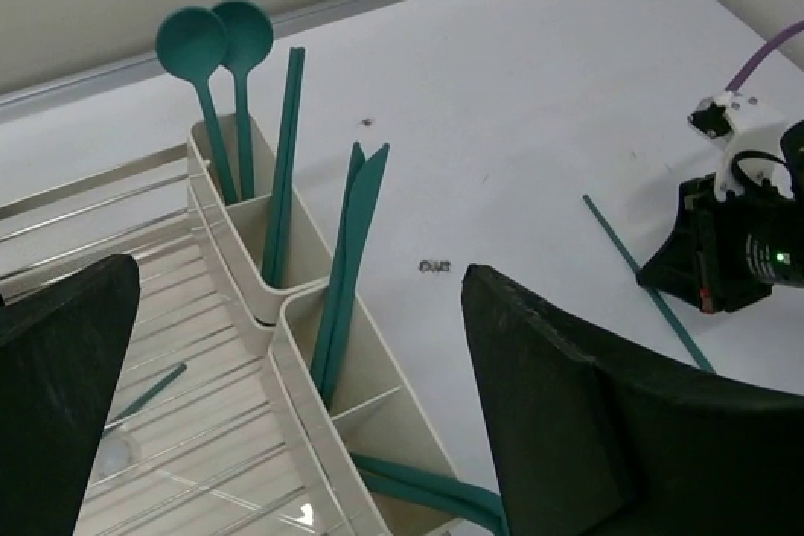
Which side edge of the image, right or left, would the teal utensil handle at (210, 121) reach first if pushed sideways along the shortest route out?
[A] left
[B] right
[A] left

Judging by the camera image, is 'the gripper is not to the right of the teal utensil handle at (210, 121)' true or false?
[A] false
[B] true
[A] false

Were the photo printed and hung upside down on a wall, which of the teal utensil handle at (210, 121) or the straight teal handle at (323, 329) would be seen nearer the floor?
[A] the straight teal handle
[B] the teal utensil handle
[B] the teal utensil handle

